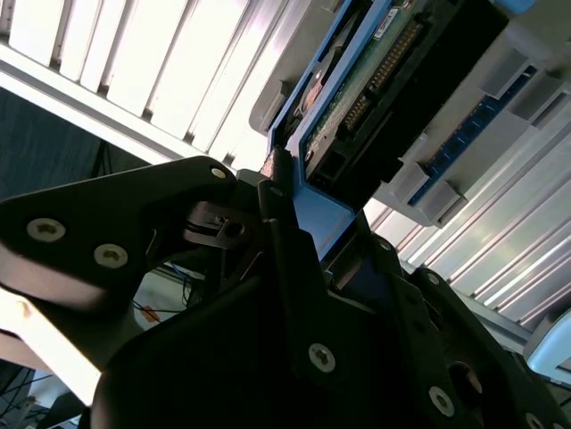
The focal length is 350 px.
what is distance between the spot at pixel (504, 79) and the spot at pixel (527, 241)
Answer in m. Number only. 0.188
How far back from the spot at pixel (108, 281) is the spot at pixel (494, 245) along the optical axis? Answer in m. Number only. 0.301
Is the spot at pixel (390, 189) or is the spot at pixel (504, 79) the farther one from the camera? spot at pixel (390, 189)
Tell me the distance between the camera and the spot at pixel (27, 208). Answer in m. Number only. 0.072
Which would the camera see as farther away: the spot at pixel (527, 241) or the spot at pixel (110, 107)? spot at pixel (527, 241)
What is the true 3D distance from the spot at pixel (110, 107) to the spot at pixel (108, 281)? Answer in m. Number only. 0.283
